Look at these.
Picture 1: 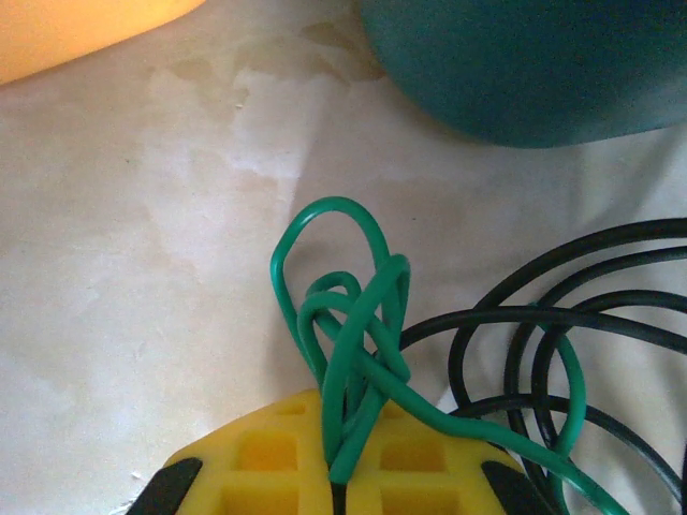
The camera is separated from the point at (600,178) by 0.11 meters.
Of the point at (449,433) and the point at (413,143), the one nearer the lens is the point at (449,433).
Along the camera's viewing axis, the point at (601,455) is 0.10 meters out.
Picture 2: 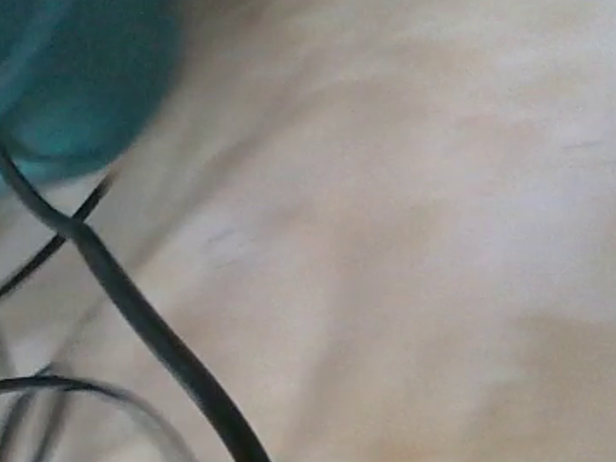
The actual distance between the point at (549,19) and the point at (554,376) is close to 0.09 meters.
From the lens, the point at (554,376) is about 0.15 meters away.
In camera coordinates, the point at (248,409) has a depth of 0.17 meters.
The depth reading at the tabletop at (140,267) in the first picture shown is 0.10 meters.
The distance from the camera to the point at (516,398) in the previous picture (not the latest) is 0.09 meters.
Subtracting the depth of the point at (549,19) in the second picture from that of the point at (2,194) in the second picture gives 0.04 meters.
